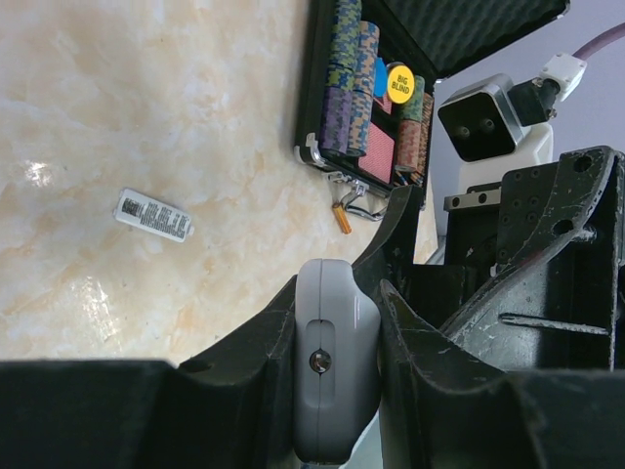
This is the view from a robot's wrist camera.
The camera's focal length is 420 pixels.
Work out which of pixel column 81, row 256 and pixel column 204, row 263 is closer to the camera.
pixel column 81, row 256
Looking at this photo, what's the depth of pixel column 415, row 140 (centimetres)? Digits only.
60.3
How far is pixel column 368, row 253 located from pixel column 155, row 85 (centimetres)? Digits only.
20.9
From where this photo was taken, how far away is pixel column 155, row 85 (centimetres)? Digits only.
32.4
Depth-wise, pixel column 353, row 200 or pixel column 363, row 384: which comes first?
pixel column 363, row 384
